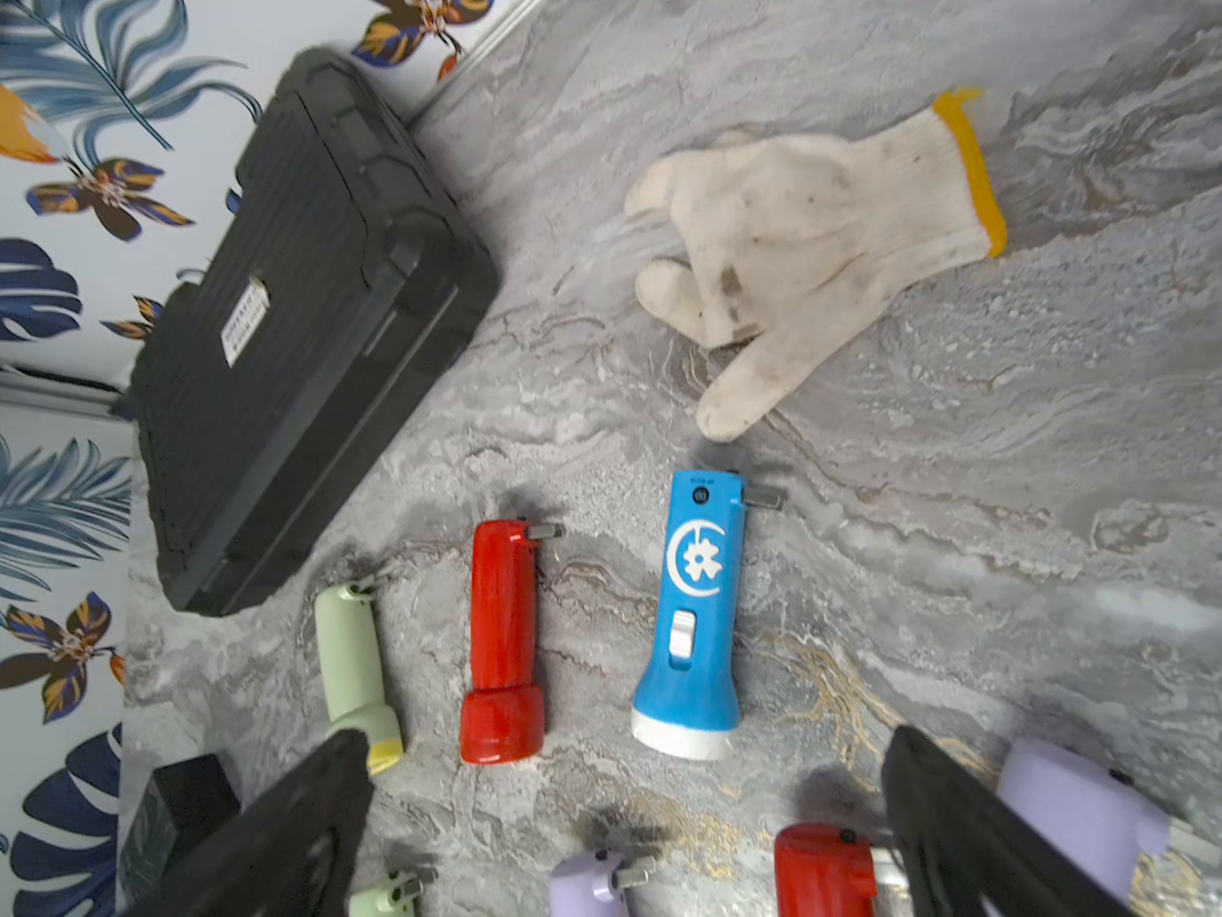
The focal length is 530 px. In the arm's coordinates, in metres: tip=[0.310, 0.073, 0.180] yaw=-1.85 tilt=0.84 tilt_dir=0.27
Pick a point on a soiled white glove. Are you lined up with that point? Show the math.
Soiled white glove: pixel (812, 220)
Where the gripper would land if lowered vertically: (823, 656)
Error right in the picture ≈ 0.015 m (measured parallel to the ground, though from here the point appears left of the landing spot)
Error up in the picture ≈ 0.187 m
Picture right, in the arm's axes = (cos(yaw), sin(yaw)) = (cos(-1.85), sin(-1.85)) = (-0.276, -0.961)
Picture up, in the arm's axes = (-sin(yaw), cos(yaw)) = (0.961, -0.276)
Move = error right × picture right + error up × picture up = 0.015 × (-0.276, -0.961) + 0.187 × (0.961, -0.276) = (0.176, -0.066) m
Target = tip + move = (0.310, 0.073) + (0.176, -0.066) = (0.486, 0.007) m
Length of the move = √(0.176² + (-0.066)²) = 0.188 m
Lined up (within 0.02 m)? 0.188 ≥ 0.02, so no
